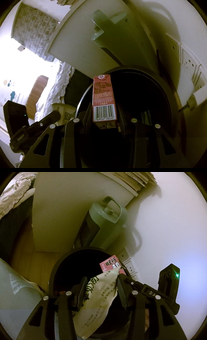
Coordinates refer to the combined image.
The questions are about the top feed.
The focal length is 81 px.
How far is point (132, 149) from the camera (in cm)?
4.8
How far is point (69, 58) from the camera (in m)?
0.51
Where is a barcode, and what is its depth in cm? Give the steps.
Position in the image: (104, 112)
Endpoints: (93, 113), (115, 111)
Span in the image = √((115 − 93)² + (113 − 111)²) = 22 px
True span ≈ 2.8 cm
Distance from the camera = focal length × true span / span in the image = 81 × 2.8 / 22 = 10.3 cm
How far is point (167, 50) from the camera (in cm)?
25.9
